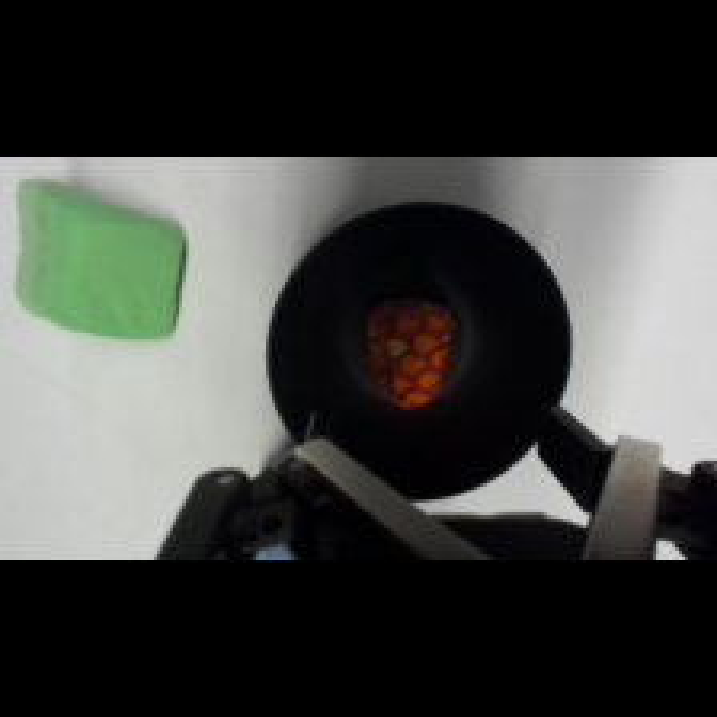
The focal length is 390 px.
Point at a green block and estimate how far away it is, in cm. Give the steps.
Location: (100, 260)
Opposite edges: (85, 330), (106, 203)
Apparent span = √((106 - 85)² + (330 - 203)²) = 129 px
Actual span ≈ 7.4 cm
Depth = focal length × actual span / apparent span = 390 × 7.4 / 129 = 22.4 cm
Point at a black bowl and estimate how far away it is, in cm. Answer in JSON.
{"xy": [312, 344], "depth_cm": 25.4}
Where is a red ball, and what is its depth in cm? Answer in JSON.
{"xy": [411, 353], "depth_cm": 24.7}
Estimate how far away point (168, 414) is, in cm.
28.5
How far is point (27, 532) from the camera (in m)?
0.300
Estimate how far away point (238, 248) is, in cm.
26.1
